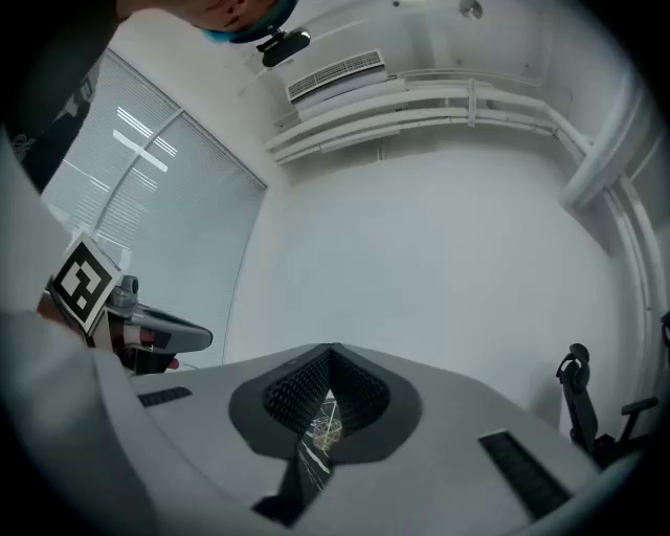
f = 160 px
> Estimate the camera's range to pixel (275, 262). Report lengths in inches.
about 57.2 in
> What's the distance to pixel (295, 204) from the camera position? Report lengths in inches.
about 63.3 in
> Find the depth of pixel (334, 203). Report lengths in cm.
about 137.6 cm
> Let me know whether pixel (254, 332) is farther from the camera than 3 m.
no
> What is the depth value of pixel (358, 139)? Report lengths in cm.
about 123.3 cm
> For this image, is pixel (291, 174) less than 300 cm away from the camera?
yes
